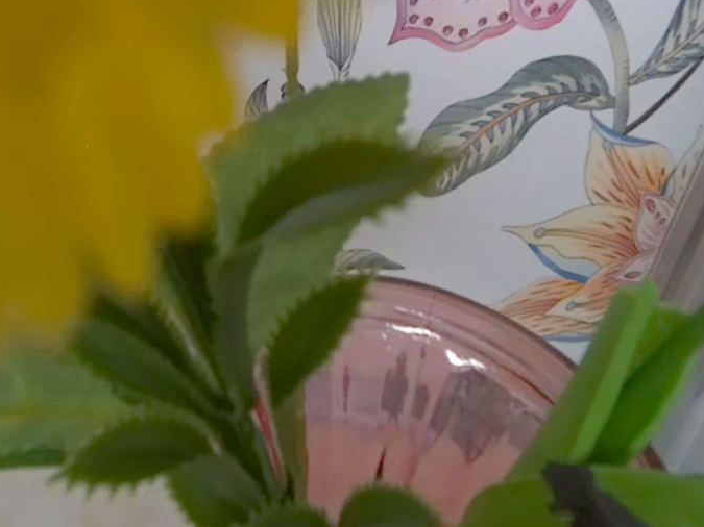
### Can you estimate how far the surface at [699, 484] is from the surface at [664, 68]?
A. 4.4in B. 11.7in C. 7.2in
B

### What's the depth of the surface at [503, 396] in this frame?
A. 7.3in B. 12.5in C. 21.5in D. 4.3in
A

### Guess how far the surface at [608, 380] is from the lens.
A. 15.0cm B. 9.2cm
A

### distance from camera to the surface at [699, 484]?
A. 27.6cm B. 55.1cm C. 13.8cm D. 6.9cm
C

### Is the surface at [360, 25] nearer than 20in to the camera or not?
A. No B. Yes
B

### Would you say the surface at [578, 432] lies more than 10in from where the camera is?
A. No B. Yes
A

